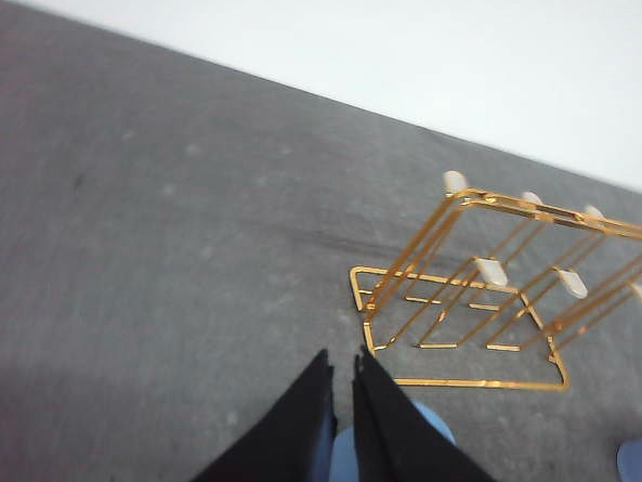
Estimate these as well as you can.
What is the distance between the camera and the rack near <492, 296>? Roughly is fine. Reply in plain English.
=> The rack near <492, 296> sits about 22 inches away.
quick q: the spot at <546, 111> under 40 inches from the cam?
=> yes
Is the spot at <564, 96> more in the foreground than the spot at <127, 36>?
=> no
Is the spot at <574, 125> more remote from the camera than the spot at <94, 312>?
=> yes
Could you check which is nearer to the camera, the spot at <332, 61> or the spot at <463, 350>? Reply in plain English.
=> It looks like the spot at <463, 350> is nearer.
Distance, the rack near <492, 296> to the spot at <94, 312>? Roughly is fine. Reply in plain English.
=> Somewhere around 16 inches.
